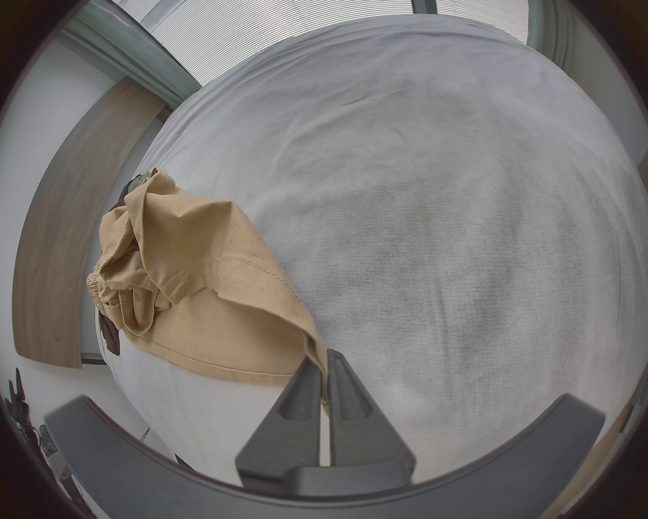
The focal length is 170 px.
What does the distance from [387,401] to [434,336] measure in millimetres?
45

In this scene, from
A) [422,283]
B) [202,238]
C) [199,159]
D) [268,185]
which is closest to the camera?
[422,283]

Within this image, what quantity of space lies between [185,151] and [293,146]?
319 mm

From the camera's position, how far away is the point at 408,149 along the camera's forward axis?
0.114 metres

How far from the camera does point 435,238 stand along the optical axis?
9.4 cm

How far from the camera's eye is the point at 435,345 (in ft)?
0.258

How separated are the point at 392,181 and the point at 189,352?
0.237 metres

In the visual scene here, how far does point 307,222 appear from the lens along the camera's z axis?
128mm

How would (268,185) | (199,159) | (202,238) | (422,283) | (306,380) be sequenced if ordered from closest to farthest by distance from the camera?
(306,380) → (422,283) → (202,238) → (268,185) → (199,159)

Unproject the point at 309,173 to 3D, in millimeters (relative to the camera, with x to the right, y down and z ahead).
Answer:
(-12, -73, 140)

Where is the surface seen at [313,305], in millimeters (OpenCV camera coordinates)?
(-6, 29, 110)

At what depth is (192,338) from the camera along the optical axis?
0.138 m

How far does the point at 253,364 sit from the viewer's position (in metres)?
0.113

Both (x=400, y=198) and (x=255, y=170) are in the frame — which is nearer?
(x=400, y=198)

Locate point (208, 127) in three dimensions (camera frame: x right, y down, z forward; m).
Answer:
(-0.238, -0.273, 0.268)

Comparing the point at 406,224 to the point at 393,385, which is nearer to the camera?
the point at 393,385

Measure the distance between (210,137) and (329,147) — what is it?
0.270 meters

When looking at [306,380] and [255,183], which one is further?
[255,183]

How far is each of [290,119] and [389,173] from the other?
0.482ft

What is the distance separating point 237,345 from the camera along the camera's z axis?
4.76 inches

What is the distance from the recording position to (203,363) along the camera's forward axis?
0.419ft

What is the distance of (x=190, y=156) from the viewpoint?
25.5cm

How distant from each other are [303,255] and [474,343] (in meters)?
0.119
